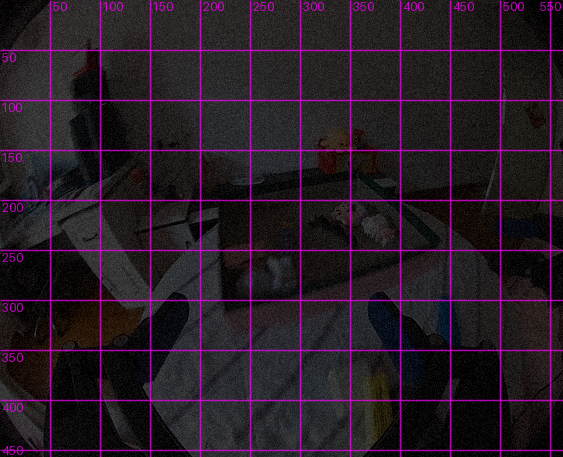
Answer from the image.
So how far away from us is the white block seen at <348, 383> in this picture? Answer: 6.0 inches
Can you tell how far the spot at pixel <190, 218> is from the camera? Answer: 40.3 inches
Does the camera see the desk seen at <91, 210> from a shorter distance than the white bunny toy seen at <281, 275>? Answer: No
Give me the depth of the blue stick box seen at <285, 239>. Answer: 12.3 inches
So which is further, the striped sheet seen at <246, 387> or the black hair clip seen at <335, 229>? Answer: The black hair clip
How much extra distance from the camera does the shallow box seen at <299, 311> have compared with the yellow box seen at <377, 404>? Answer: 4.0 inches
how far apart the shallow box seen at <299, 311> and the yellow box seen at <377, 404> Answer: 5.1 inches
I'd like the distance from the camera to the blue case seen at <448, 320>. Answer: 7.0 inches
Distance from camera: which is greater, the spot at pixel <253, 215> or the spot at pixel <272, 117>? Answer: The spot at pixel <272, 117>
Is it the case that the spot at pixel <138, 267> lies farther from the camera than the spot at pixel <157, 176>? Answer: No
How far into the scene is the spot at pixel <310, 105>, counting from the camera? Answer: 44.5 inches
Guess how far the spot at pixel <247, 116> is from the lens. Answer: 43.5 inches
